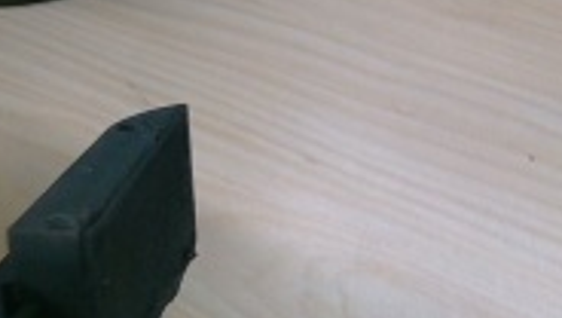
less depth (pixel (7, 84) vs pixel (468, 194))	Pixel (468, 194).
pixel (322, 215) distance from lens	263 millimetres.
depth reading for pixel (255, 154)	284 millimetres.
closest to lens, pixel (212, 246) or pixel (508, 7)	Pixel (212, 246).
